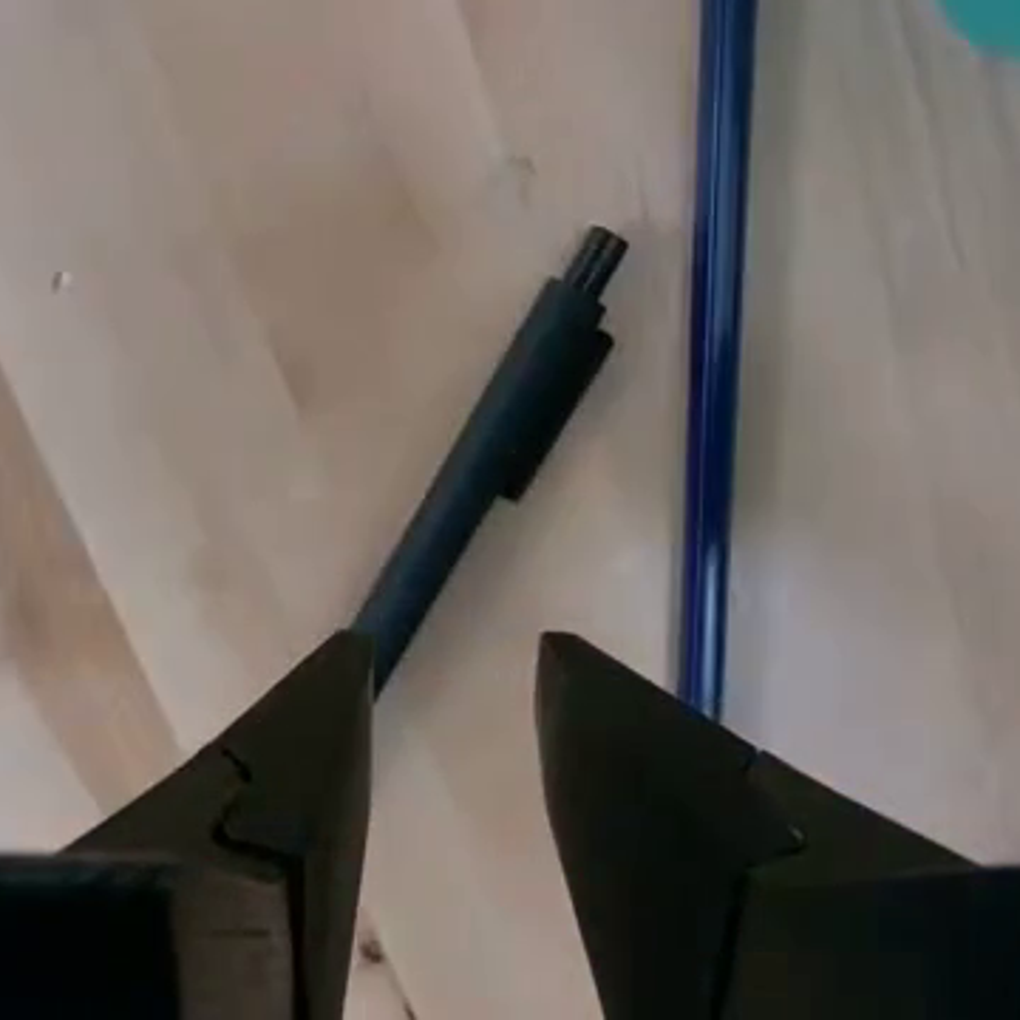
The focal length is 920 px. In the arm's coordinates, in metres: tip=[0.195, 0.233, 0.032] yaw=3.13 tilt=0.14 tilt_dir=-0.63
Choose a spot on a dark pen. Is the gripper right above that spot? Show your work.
Dark pen: pixel (502, 449)
Where the gripper would land: (477, 572)
Offset right in the image: about 0.004 m
Offset up in the image: about 0.020 m
Image right, in the arm's axes = (cos(yaw), sin(yaw)) = (cos(3.13), sin(3.13)) = (-1.000, 0.012)
Image up, in the arm's axes = (-sin(yaw), cos(yaw)) = (-0.012, -1.000)
Move = offset right * image right + offset up * image up = 0.004 * (-1.000, 0.012) + 0.020 * (-0.012, -1.000) = (-0.004, -0.020) m
Goal = tip + move = (0.195, 0.233) + (-0.004, -0.020) = (0.191, 0.213) m
Distance to move = sqrt((-0.004)^2 + (-0.020)^2) = 0.02040 m
Lined up (within 0.02 m)? 0.02040 >= 0.02, so no
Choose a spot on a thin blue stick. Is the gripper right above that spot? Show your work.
Thin blue stick: pixel (712, 338)
Where the gripper would land: (477, 572)
Offset right in the image: about 0.034 m
Offset up in the image: about 0.036 m
Image right, in the arm's axes = (cos(yaw), sin(yaw)) = (cos(3.13), sin(3.13)) = (-1.000, 0.012)
Image up, in the arm's axes = (-sin(yaw), cos(yaw)) = (-0.012, -1.000)
Move = offset right * image right + offset up * image up = 0.034 * (-1.000, 0.012) + 0.036 * (-0.012, -1.000) = (-0.034, -0.036) m
Goal = tip + move = (0.195, 0.233) + (-0.034, -0.036) = (0.161, 0.197) m
Distance to move = sqrt((-0.034)^2 + (-0.036)^2) = 0.050 m
Lined up (within 0.02 m)? 0.050 >= 0.02, so no
